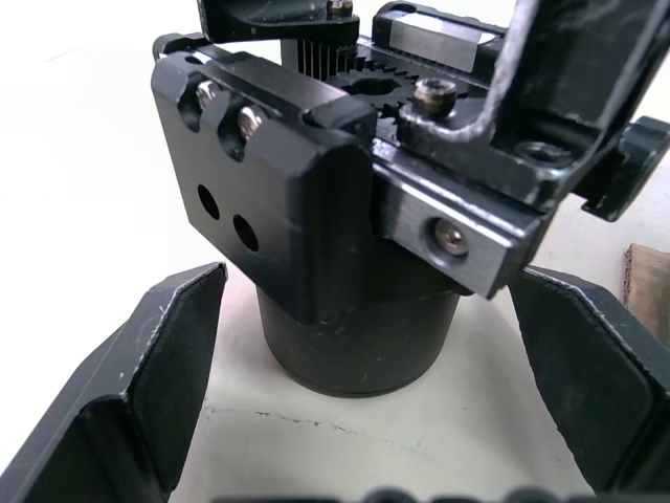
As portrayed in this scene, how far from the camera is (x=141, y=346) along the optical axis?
0.203ft

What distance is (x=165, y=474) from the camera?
6.5 cm

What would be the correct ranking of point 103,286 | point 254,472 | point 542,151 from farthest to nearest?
point 103,286
point 254,472
point 542,151

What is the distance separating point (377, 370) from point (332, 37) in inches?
2.61

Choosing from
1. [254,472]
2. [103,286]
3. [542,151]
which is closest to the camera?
[542,151]

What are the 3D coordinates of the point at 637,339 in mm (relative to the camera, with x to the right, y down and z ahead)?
(48, 14, 63)

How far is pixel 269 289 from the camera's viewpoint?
0.067 m

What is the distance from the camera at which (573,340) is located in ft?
0.239

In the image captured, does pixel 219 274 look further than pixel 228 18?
Yes

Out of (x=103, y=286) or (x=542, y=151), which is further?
(x=103, y=286)

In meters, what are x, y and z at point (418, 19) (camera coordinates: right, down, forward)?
(0.015, -0.042, 0.075)

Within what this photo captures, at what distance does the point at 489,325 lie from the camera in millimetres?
109

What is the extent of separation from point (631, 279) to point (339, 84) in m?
0.103

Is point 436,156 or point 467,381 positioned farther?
point 467,381

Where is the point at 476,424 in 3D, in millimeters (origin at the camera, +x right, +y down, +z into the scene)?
(32, 39, 91)

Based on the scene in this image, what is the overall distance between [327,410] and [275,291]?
0.043 m

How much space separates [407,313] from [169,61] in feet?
0.200

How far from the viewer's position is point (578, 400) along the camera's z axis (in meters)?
0.071

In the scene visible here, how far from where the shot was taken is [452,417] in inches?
3.64

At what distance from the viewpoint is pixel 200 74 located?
0.205 feet

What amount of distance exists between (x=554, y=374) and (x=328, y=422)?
0.048 m

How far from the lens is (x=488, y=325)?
0.358 ft

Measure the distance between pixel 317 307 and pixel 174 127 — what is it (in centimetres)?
3.8
